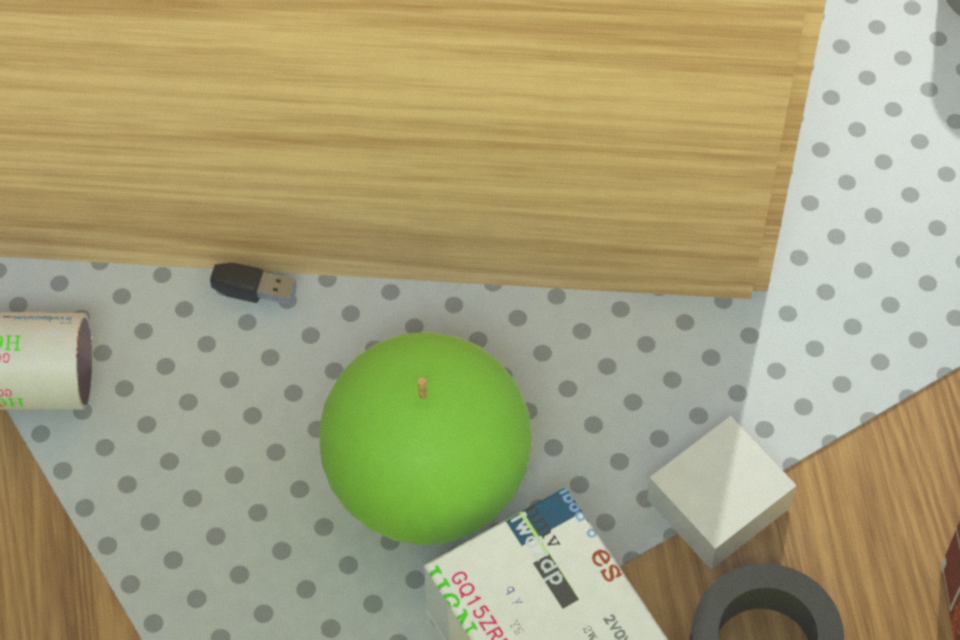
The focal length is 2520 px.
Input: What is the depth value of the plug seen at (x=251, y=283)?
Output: 0.877 metres
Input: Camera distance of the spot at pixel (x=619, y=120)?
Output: 0.787 metres
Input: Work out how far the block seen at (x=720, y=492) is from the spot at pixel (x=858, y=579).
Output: 0.055 metres
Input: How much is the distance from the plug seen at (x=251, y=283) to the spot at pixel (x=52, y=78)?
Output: 0.122 metres
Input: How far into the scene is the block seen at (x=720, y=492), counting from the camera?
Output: 0.831 metres
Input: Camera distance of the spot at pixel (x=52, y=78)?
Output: 0.788 metres
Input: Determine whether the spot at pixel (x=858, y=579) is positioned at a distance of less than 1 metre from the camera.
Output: yes
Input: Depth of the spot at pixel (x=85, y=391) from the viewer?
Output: 0.858 metres
